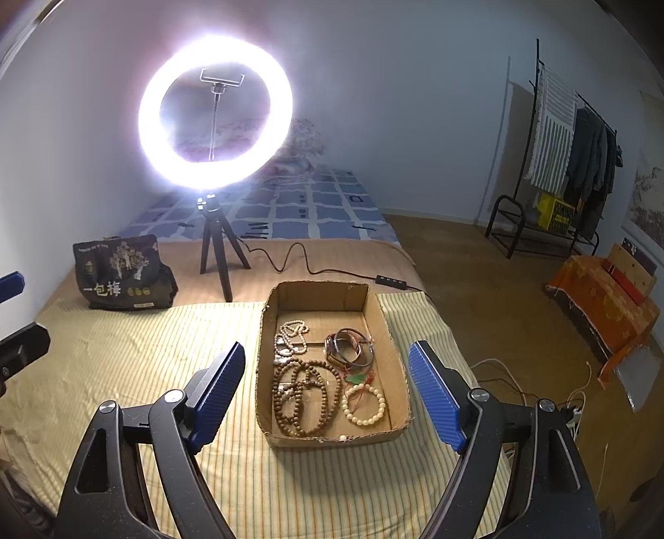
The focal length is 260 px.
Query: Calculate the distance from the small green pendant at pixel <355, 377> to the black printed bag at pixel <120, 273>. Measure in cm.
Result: 46 centimeters.
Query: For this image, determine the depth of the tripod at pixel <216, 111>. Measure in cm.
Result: 32 centimeters.
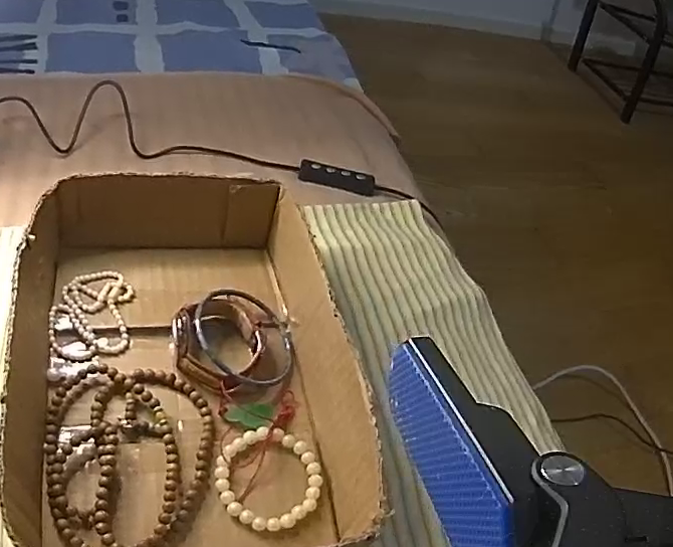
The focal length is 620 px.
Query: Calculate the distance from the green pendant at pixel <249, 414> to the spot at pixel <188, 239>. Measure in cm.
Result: 15 centimeters.
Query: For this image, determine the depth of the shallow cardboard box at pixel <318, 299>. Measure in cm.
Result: 37 centimeters.
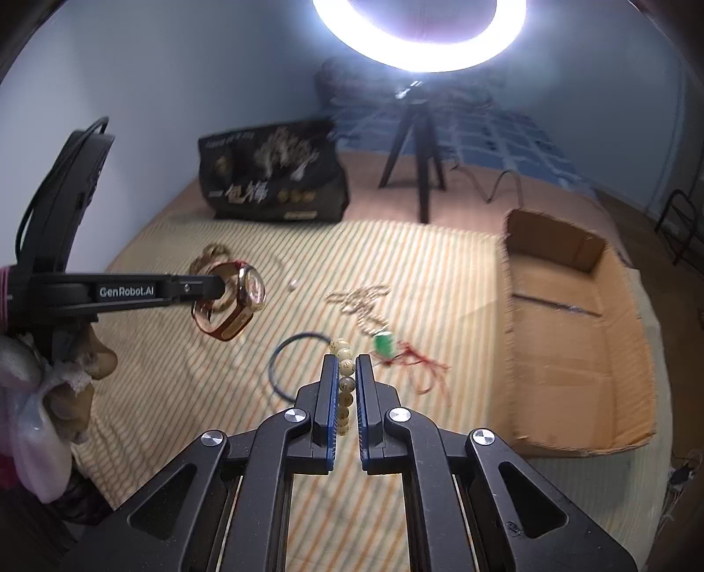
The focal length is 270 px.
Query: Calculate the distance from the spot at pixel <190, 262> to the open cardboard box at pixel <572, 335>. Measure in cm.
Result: 50 centimeters.
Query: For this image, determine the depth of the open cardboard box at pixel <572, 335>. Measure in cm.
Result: 22 centimeters.
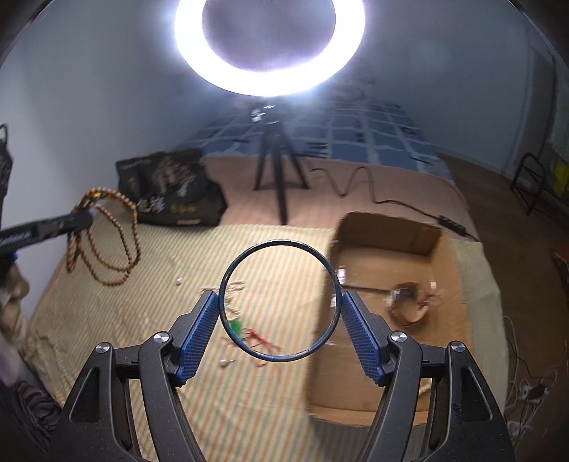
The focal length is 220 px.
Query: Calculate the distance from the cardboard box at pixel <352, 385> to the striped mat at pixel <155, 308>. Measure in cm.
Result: 29 centimeters.
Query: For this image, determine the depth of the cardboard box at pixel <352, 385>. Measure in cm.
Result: 19 centimeters.
